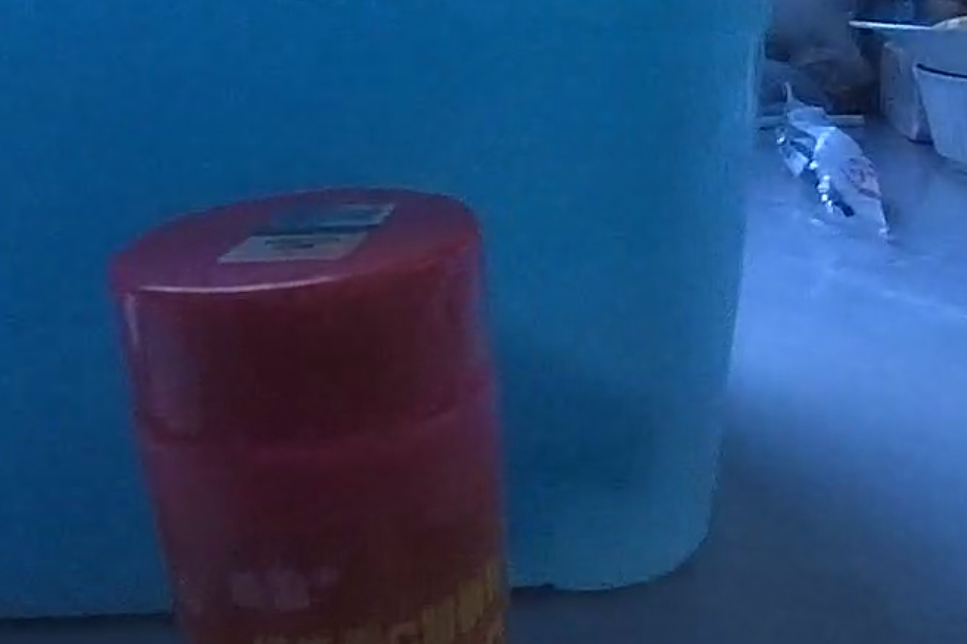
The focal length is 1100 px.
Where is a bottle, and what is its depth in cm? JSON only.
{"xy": [332, 562], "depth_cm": 13.5}
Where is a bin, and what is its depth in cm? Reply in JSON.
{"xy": [140, 162], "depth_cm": 18.7}
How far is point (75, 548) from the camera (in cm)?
23.6
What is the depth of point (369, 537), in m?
0.135
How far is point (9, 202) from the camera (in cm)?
19.0
